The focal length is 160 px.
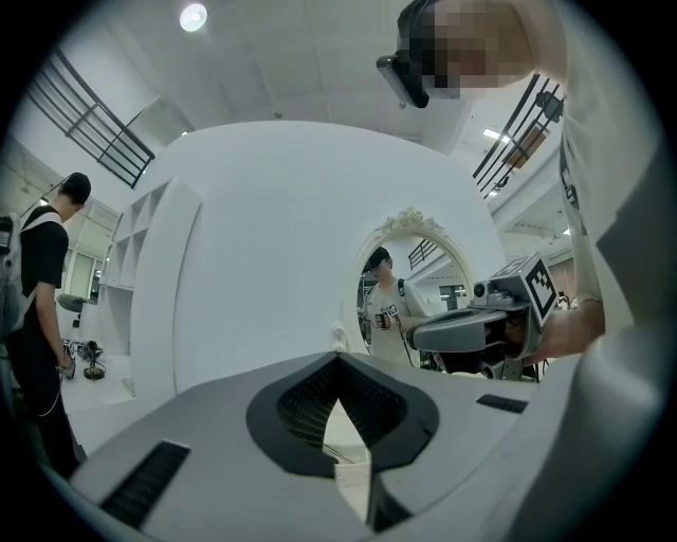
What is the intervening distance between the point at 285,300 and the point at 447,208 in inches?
32.90

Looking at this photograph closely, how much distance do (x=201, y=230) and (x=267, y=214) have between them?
45.7cm

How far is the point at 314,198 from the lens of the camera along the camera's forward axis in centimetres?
71.5

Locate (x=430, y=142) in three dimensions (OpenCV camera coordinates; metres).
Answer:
(1.805, -2.482, 2.356)

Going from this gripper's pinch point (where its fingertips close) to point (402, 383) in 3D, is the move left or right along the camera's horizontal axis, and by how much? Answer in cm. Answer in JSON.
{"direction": "right", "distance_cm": 2.1}

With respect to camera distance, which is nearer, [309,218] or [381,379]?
[381,379]

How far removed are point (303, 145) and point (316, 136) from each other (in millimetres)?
127

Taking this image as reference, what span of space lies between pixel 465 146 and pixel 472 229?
3996 mm

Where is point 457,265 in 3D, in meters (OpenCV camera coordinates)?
(0.498, -0.019, 0.570)

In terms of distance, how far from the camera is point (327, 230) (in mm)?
661

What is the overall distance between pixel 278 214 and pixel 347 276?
0.451 metres

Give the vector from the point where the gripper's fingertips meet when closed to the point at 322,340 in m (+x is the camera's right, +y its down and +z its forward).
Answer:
(-0.062, 0.202, 0.439)

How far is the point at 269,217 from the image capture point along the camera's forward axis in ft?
2.359

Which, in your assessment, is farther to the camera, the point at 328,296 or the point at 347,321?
the point at 328,296

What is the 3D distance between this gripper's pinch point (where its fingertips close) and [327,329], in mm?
478

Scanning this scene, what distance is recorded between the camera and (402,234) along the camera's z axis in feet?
1.990

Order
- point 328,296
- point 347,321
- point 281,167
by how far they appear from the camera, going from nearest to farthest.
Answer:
point 347,321
point 328,296
point 281,167

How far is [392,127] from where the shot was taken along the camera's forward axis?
221.4cm

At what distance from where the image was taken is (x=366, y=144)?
2.629ft

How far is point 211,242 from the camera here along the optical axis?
0.726m

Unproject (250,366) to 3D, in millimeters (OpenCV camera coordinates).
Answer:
(-351, 393, 542)

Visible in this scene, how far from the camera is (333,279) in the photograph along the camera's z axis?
1.973ft

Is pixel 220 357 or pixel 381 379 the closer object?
pixel 381 379

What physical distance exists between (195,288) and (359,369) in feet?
3.107

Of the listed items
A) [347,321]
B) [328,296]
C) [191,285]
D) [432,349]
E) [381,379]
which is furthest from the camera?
[191,285]

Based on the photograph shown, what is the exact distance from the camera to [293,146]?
863mm

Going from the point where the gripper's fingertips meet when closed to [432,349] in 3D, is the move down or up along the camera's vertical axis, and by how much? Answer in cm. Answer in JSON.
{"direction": "down", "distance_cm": 2.5}
